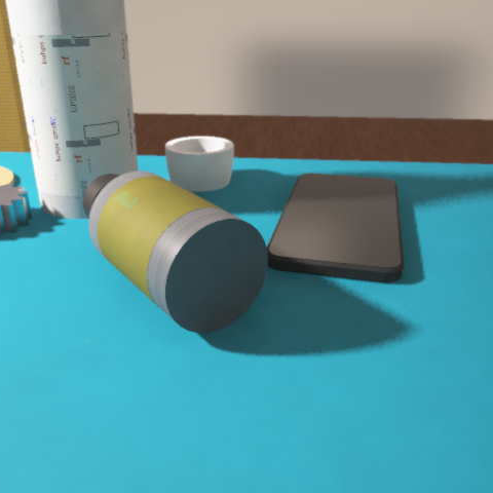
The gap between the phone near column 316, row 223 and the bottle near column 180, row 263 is 2.9 cm.
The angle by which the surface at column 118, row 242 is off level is 77 deg.
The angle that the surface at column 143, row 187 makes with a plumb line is 78 deg.
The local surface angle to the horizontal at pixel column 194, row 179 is 82 deg.
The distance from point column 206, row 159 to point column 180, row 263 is 18.2 cm.
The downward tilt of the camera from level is 26 deg.
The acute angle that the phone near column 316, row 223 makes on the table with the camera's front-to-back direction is 12 deg.
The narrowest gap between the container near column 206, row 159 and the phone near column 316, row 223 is 4.8 cm.
